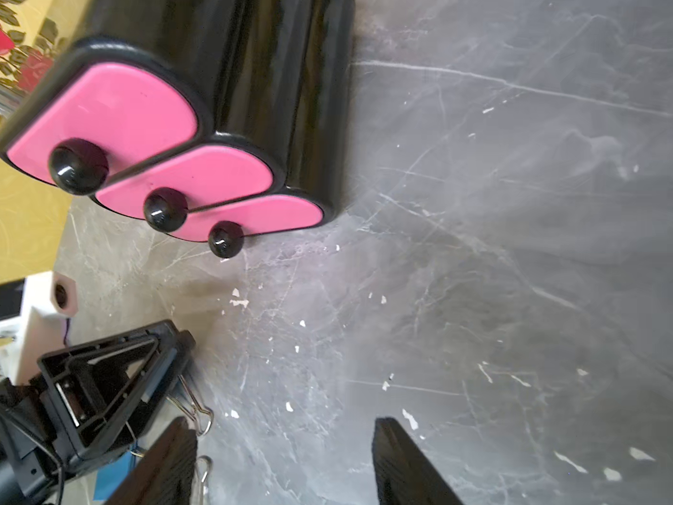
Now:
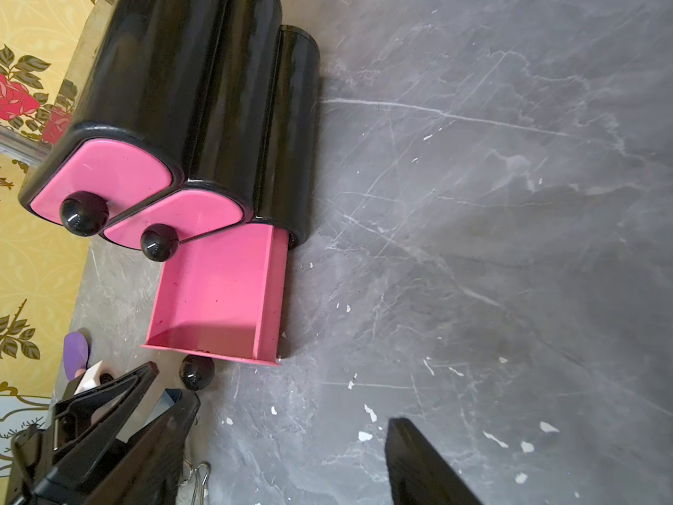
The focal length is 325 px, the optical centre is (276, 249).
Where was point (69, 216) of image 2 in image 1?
[60, 168]
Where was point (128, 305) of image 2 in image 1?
[114, 277]
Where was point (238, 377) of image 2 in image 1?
[246, 366]
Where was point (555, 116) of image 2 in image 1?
[656, 93]
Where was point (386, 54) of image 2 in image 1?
[436, 13]
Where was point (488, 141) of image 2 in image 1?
[567, 118]
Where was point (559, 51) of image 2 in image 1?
[663, 17]
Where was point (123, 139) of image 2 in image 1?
[142, 66]
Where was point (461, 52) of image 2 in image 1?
[533, 13]
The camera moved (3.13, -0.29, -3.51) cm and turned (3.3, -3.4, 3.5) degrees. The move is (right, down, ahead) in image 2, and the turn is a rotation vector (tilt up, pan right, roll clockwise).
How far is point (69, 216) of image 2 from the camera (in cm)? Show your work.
Match in image 1: (60, 168)
Lens distortion: small
Without the rotation = (60, 168) rotated by (-3.3, 3.4, -3.5) degrees = (85, 202)
Parallax in x = 85 − 69 = 16 px
Pixels from centre = 85 − 276 = -191 px
Depth = (focal length × move right − pixels from centre × move ahead) / parallax = (325 × 3.13 − (-191) × (-3.51)) / 16 = (1017.25 − 670.41) / 16 = 346.84 / 16 = 21.7 cm
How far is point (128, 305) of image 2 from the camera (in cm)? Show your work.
Match in image 1: (114, 277)
Lens distortion: small
Without the rotation = (114, 277) rotated by (-3.3, 3.4, -3.5) degrees = (139, 304)
Parallax in x = 139 − 128 = 11 px
Pixels from centre = 139 − 276 = -137 px
Depth = (focal length × move right − pixels from centre × move ahead) / parallax = (325 × 3.13 − (-137) × (-3.51)) / 11 = (1017.25 − 480.87) / 11 = 536.38 / 11 = 48.8 cm
